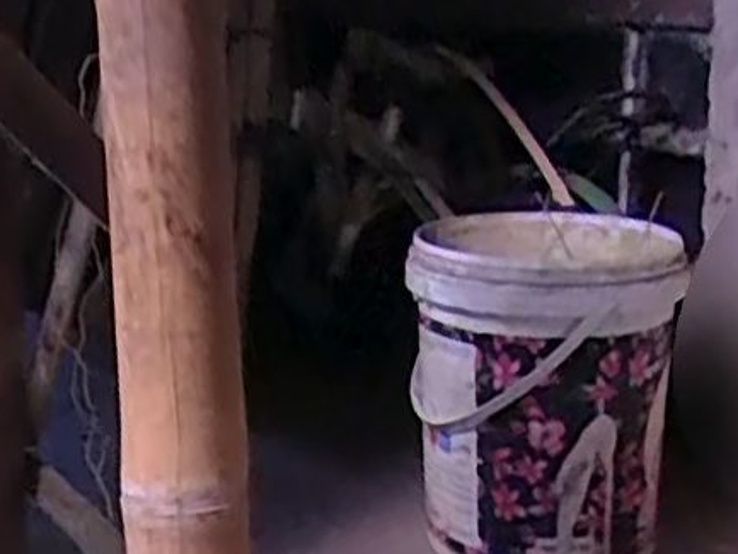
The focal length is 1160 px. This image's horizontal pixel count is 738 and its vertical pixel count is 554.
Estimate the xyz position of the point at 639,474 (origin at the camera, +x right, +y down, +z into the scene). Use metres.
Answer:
(0.300, 0.219, 1.267)

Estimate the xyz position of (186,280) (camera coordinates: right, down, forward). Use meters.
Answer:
(-0.080, 0.002, 0.508)

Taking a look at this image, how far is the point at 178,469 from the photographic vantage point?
520 millimetres

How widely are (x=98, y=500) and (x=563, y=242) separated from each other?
866mm

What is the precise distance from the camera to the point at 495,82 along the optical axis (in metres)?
2.03

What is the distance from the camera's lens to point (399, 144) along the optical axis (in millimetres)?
1933

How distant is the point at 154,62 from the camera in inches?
22.38

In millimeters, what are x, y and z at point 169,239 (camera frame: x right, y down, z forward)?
(-86, -16, 504)

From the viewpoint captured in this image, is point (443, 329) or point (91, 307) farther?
point (443, 329)

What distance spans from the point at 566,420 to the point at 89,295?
0.63 metres

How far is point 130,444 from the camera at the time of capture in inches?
20.51

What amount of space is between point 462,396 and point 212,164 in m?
0.76

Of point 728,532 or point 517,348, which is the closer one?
point 517,348

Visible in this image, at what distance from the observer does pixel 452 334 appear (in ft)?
4.04

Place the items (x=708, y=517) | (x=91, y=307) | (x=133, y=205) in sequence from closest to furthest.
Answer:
(x=133, y=205)
(x=91, y=307)
(x=708, y=517)

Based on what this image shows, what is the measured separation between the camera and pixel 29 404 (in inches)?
34.15

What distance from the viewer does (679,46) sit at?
1575 millimetres

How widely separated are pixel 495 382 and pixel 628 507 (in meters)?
0.21

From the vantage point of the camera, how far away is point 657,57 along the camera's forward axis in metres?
1.60

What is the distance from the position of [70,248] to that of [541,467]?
0.67 m

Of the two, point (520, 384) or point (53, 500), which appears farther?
point (520, 384)

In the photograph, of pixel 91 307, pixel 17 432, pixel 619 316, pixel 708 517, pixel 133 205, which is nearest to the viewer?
pixel 133 205

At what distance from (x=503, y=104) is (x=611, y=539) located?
98.0 centimetres
